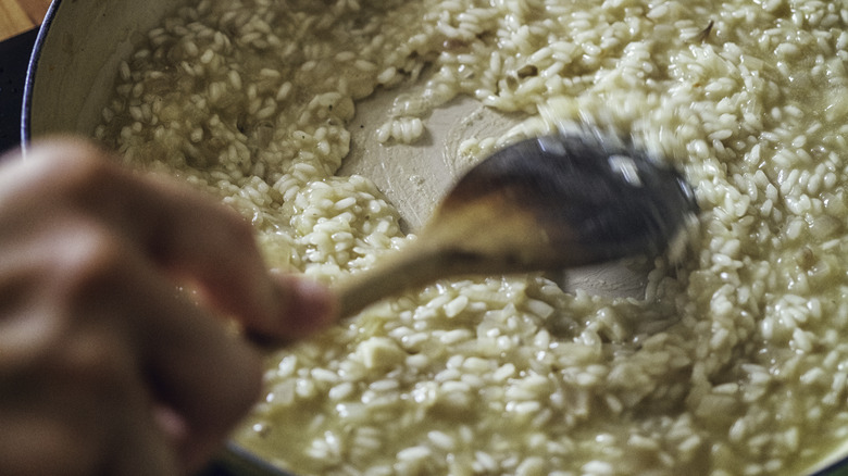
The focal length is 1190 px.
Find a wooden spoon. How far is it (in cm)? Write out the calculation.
Pixel: (540, 215)
Endpoints: (341, 284), (681, 176)
Size in pixels = sqrt((681 - 341)^2 + (284 - 176)^2) = 357 px
Real size ≈ 11.5 cm
Distance = focal length * real size / size in pixels = 1190 * 11.5 / 357 = 38.3 cm
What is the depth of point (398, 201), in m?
0.455
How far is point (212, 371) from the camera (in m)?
0.237
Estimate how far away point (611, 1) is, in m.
0.474
